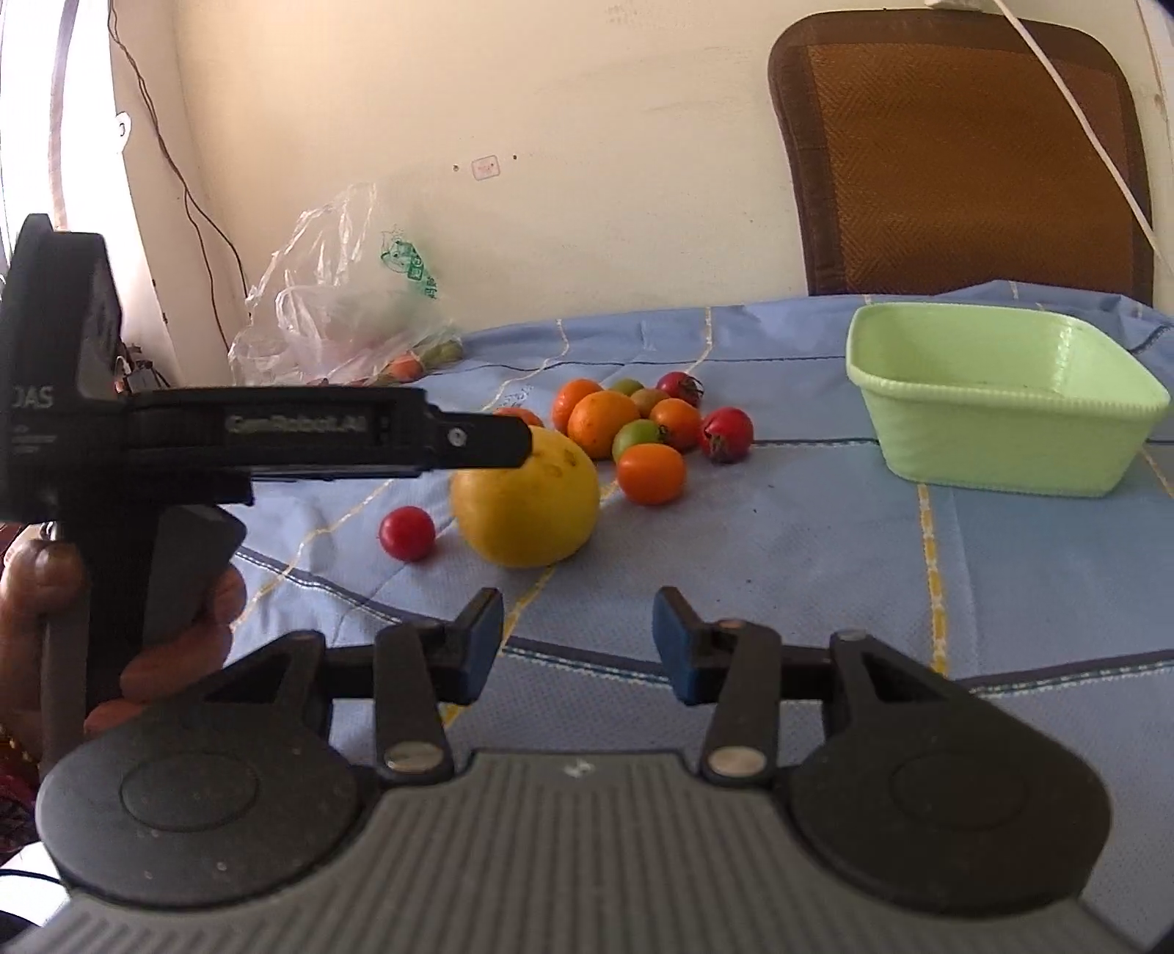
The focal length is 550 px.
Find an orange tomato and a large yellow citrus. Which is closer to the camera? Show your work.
Orange tomato: pixel (650, 472), depth ≈ 25.0 cm
Large yellow citrus: pixel (532, 514), depth ≈ 21.3 cm
Comparison: 21.3 < 25.0
Answer: large yellow citrus
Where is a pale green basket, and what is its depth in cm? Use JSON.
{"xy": [976, 395], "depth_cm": 17.1}
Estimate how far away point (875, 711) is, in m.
0.06
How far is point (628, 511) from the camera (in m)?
0.26
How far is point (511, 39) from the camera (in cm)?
43.4
